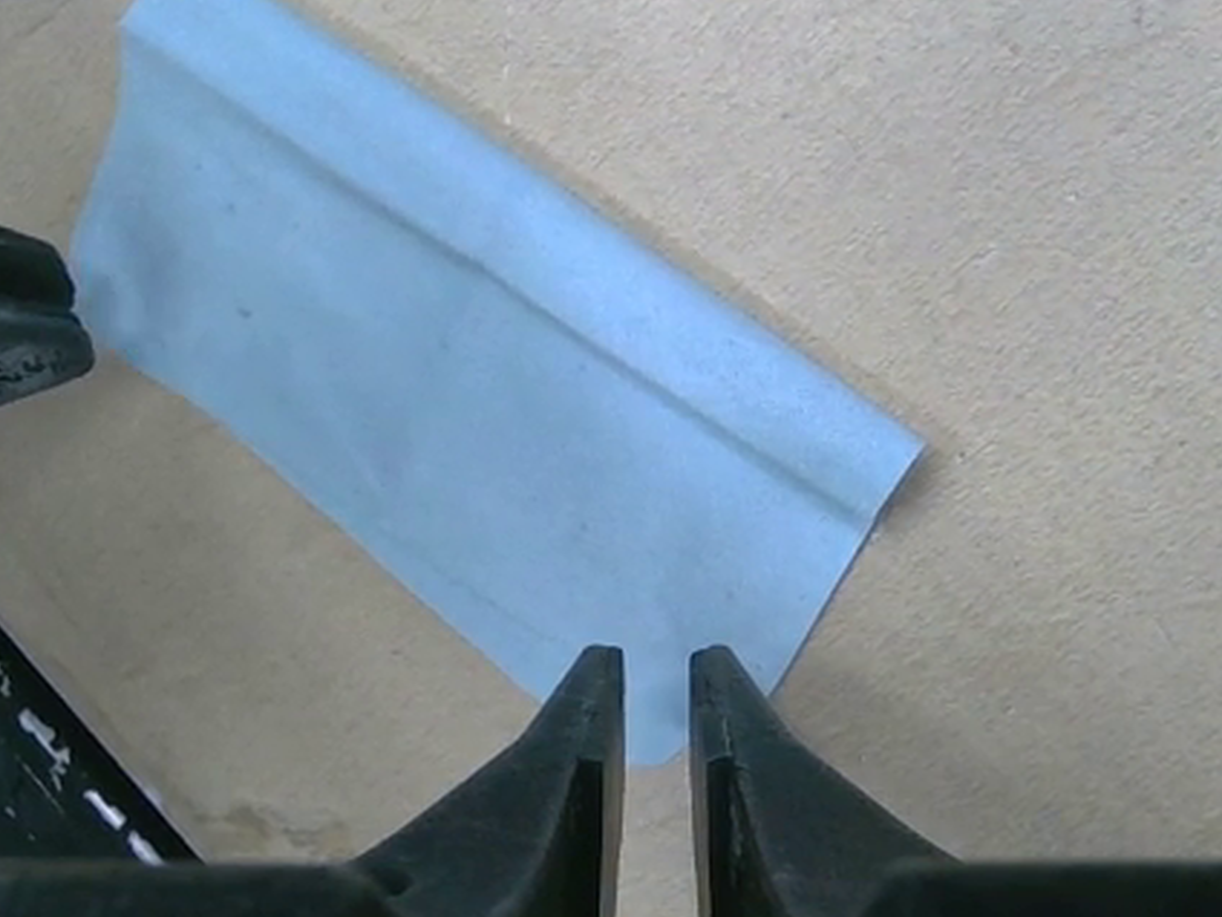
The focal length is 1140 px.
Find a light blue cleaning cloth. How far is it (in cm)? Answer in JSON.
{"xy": [577, 454], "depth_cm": 17.1}
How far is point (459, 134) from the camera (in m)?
0.16
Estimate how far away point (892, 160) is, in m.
0.15
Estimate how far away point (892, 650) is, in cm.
16.4
